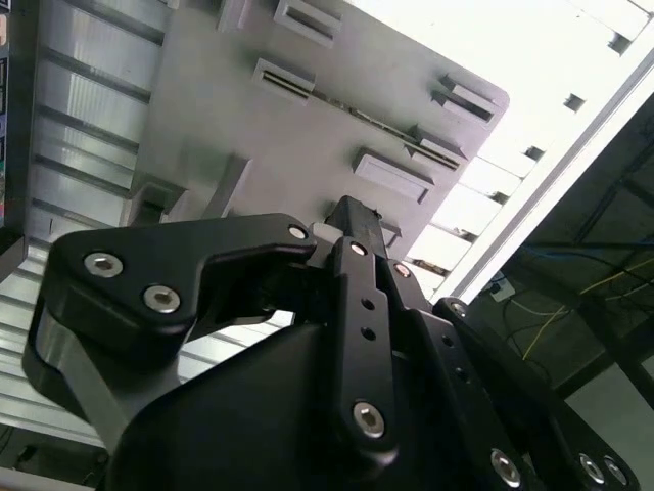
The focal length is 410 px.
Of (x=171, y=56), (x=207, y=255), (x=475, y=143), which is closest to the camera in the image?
(x=207, y=255)

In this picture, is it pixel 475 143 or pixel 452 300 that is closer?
pixel 452 300

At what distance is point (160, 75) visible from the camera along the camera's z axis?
260 millimetres

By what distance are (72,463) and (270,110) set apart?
2517mm

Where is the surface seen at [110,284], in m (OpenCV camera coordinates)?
(-0.038, 0.007, 0.071)

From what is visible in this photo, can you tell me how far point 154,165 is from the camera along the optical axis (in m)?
0.293

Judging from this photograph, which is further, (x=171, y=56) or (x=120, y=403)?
(x=171, y=56)

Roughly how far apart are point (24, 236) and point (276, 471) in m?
0.344

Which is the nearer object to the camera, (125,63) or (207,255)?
(207,255)

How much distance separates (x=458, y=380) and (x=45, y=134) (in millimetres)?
323

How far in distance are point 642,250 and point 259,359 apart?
5.185ft

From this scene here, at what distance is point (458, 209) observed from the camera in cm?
31.8

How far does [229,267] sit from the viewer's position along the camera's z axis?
0.097 meters

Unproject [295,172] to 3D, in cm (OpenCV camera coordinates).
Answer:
(-2.2, -5.1, 29.4)

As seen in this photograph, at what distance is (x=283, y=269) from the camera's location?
11.5 cm

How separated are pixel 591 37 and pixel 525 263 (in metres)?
1.186

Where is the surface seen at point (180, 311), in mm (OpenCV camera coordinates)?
(-26, 12, 73)

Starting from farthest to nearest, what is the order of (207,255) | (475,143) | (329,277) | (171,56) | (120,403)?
(475,143)
(171,56)
(329,277)
(207,255)
(120,403)

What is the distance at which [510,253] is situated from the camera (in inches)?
13.38

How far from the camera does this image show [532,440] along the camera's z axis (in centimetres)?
9.2

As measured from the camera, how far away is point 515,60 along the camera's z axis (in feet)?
0.850

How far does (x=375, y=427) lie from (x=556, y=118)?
0.288 metres

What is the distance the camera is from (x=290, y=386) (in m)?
0.074
